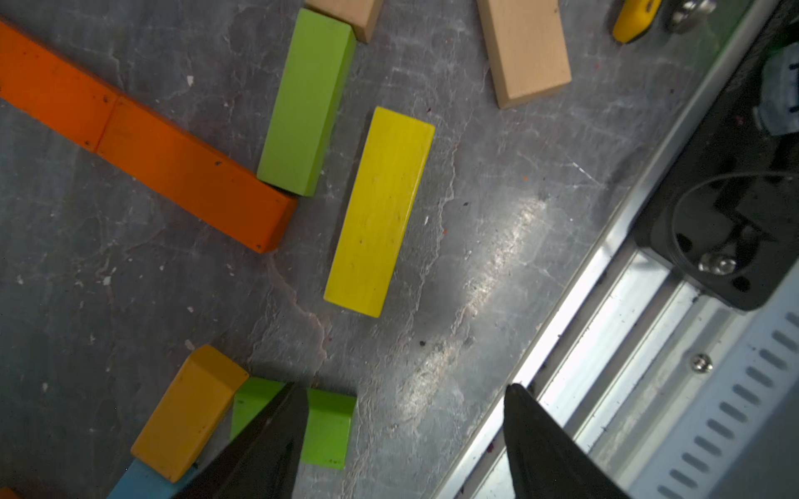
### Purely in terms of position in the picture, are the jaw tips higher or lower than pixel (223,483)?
Higher.

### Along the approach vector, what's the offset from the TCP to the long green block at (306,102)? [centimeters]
7.8

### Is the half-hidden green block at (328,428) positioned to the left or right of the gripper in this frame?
left

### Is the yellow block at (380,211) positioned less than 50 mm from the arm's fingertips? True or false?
False.

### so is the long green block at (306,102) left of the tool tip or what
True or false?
True.

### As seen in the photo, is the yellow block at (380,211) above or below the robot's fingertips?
Above.

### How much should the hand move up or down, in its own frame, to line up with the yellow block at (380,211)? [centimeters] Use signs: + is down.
-4.2

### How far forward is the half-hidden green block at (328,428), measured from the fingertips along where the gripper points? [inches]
0.9

